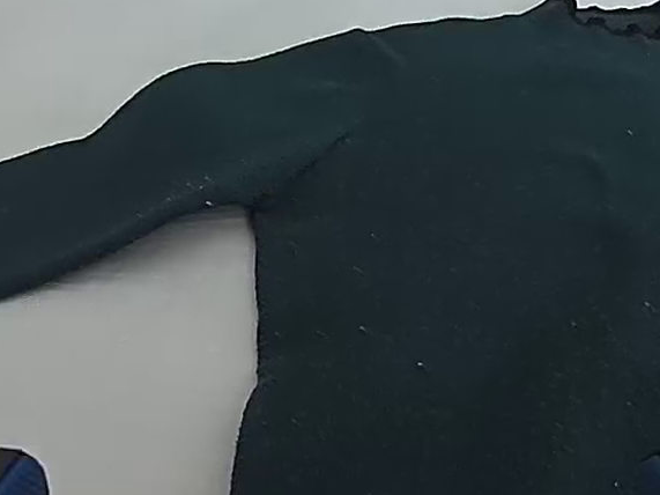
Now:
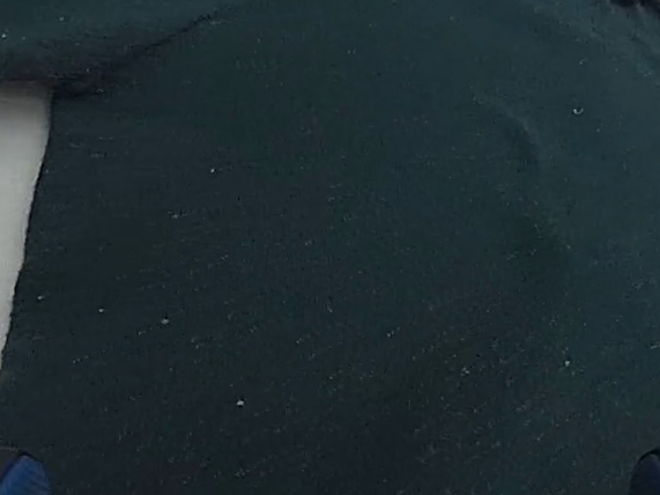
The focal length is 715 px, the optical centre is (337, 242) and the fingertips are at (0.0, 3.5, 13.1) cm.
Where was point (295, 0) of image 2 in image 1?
[402, 110]
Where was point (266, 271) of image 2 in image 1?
[425, 293]
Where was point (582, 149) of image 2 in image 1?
[640, 160]
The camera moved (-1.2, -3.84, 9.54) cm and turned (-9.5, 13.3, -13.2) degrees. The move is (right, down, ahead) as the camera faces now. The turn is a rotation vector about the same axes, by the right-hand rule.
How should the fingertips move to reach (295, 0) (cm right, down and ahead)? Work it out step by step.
Match in image 1: (402, 110)
Lens distortion: too large to triangulate
Depth by eye ≈ 29.1 cm
Right of the camera ≈ -1.8 cm
Down from the camera ≈ -10.3 cm
Offset = (right, down, depth) − fingertips = (-1.8, -10.3, 29.1) − (0.0, 3.5, 13.1) = (-1.8, -13.8, 16.0) cm
Between the fingers? no
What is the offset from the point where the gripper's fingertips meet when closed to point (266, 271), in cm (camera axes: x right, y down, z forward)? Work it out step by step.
Match in image 1: (425, 293)
Lens distortion: small
With the camera's turn undone = (425, 293) rotated by (9.5, -13.3, 13.2) degrees = (259, 174)
Shift in y = 174 − 271 = -97 px
Pixels from centre = 174 − 242 = -68 px
Depth = (focal length × move down − pixels from centre × move ahead) / shift = (715 × (-3.84) − (-68) × 9.54) / (-97) = (-2745.6 − (-648.72)) / (-97) = -2096.88 / (-97) = 21.6 cm
Right of the camera = (x − centre x) × depth / focal length = (266 − 337) × 21.6 / 715 = -2.1 cm
Down from the camera = (y − centre y) × depth / focal length = (271 − 242) × 21.6 / 715 = 0.9 cm
Offset = (right, down, depth) − fingertips = (-2.1, 0.9, 21.6) − (0.0, 3.5, 13.1) = (-2.1, -2.6, 8.5) cm
Between the fingers? no
